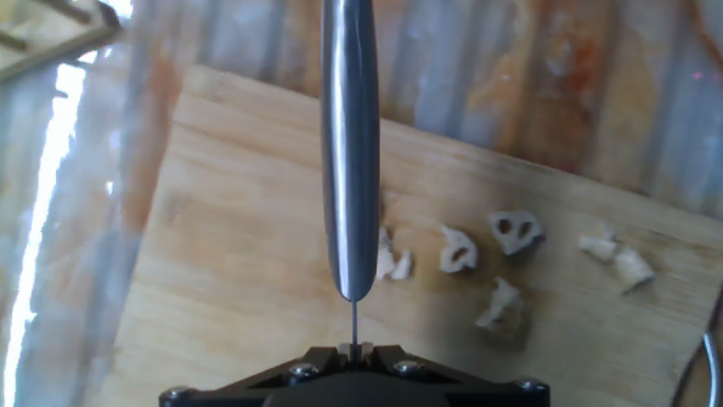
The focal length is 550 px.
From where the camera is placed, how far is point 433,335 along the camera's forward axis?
27.4cm

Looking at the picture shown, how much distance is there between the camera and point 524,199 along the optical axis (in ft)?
0.879

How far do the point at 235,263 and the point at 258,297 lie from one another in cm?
2.1

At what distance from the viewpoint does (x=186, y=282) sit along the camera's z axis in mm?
277

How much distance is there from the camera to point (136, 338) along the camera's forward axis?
0.282 m

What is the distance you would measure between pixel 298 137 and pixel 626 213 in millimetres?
164

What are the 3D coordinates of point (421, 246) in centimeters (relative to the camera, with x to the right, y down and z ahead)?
(3.0, 2.1, 27.2)

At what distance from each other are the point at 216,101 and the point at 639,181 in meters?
0.212

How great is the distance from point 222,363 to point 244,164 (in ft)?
0.332

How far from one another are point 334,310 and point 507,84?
0.142 metres

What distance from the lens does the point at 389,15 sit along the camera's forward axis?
273 mm

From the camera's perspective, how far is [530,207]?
0.268m

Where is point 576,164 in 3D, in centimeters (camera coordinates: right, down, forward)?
(10.7, -1.9, 27.3)

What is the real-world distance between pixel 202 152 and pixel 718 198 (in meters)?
0.255

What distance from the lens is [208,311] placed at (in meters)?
0.278

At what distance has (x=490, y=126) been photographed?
27.4 cm

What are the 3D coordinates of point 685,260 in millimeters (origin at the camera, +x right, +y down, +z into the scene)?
(157, 28, 265)

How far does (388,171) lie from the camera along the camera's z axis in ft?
0.890
